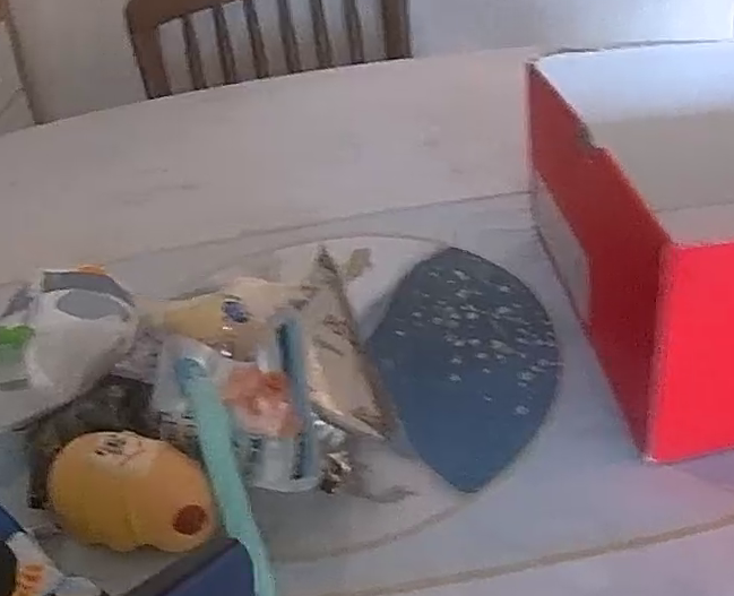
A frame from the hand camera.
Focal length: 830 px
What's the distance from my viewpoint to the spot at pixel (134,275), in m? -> 0.496 meters
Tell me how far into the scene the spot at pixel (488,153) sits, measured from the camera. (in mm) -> 558 millimeters
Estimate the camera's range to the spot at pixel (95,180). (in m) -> 0.624 meters
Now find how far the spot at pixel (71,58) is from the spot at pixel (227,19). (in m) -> 0.282 meters
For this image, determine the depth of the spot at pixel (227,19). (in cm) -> 124.9 centimeters
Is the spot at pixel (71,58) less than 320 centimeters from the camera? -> Yes
